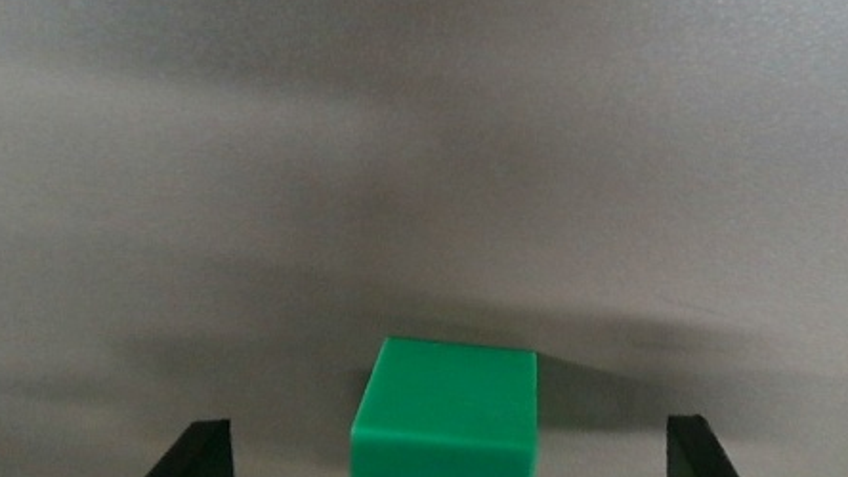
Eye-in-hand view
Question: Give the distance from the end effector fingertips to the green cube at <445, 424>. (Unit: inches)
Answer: 0.9

